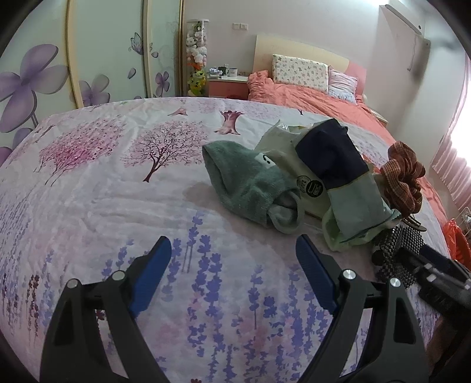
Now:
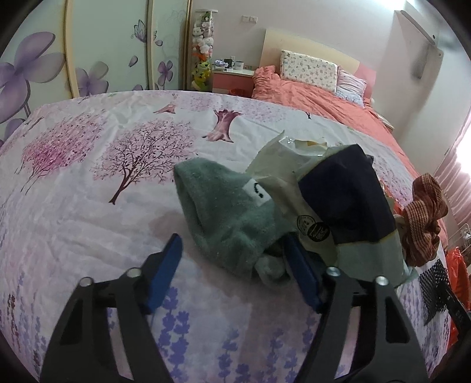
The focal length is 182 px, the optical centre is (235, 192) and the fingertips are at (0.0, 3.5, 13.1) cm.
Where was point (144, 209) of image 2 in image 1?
[176, 183]
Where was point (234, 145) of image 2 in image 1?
[241, 137]
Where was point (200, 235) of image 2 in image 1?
[225, 195]
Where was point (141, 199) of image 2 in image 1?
[171, 177]
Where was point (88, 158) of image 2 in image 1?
[115, 151]
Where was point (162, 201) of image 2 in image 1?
[190, 176]
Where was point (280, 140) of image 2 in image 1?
[277, 126]
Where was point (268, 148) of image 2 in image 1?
[268, 132]
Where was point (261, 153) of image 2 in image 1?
[264, 137]
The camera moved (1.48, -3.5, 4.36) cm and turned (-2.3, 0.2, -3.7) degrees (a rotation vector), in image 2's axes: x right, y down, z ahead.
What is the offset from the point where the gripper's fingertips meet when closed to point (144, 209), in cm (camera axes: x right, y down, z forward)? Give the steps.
In image 1: (176, 183)
Lens distortion: small
Corrected for the turn = (176, 183) rotated by (2.3, -0.2, 3.7) degrees = (176, 172)
Shift in y = 172 − 209 = -37 px
Pixels from centre = 172 − 192 = -20 px
Depth = (focal length × move down − pixels from centre × move ahead) / shift = (182 × (-3.5) − (-20) × 4.36) / (-37) = (-637 − (-87.2)) / (-37) = -549.8 / (-37) = 14.9 cm
Right of the camera ≈ -8.2 cm
Down from the camera ≈ 1.5 cm
Offset = (right, down, depth) − fingertips = (-8.2, 1.5, 14.9) − (0.0, 3.5, 13.1) = (-8.2, -2.0, 1.8) cm
Between the fingers? no
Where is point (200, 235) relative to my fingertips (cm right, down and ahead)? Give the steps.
In image 1: (225, 195)
Lens distortion: small
Corrected for the turn = (225, 195) rotated by (2.3, -0.2, 3.7) degrees = (224, 187)
Shift in y = 187 − 235 = -48 px
Pixels from centre = 187 − 192 = -5 px
Depth = (focal length × move down − pixels from centre × move ahead) / shift = (182 × (-3.5) − (-5) × 4.36) / (-48) = (-637 − (-21.8)) / (-48) = -615.2 / (-48) = 12.8 cm
Right of the camera = (x − centre x) × depth / focal length = (200 − 235) × 12.8 / 182 = -2.5 cm
Down from the camera = (y − centre y) × depth / focal length = (235 − 192) × 12.8 / 182 = 3.0 cm
Offset = (right, down, depth) − fingertips = (-2.5, 3.0, 12.8) − (0.0, 3.5, 13.1) = (-2.5, -0.5, -0.3) cm
Between the fingers? maybe
